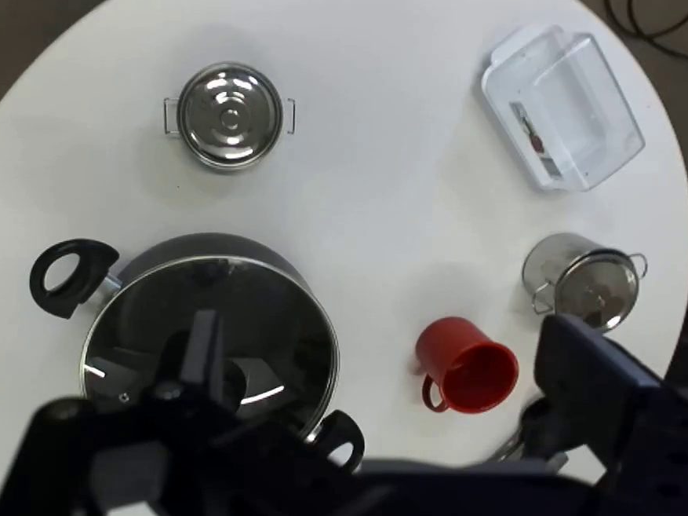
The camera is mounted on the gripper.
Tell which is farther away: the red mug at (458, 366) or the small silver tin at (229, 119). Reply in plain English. Between the red mug at (458, 366) and the small silver tin at (229, 119), the object deeper in the scene is the red mug.
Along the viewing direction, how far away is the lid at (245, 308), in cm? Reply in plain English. The distance from the camera to the lid at (245, 308) is 60.9 cm.
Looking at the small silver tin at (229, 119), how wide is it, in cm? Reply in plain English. Side to side, the width of the small silver tin at (229, 119) is about 9.9 cm.
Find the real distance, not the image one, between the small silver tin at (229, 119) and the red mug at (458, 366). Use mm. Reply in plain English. The small silver tin at (229, 119) and the red mug at (458, 366) are 380 mm apart.
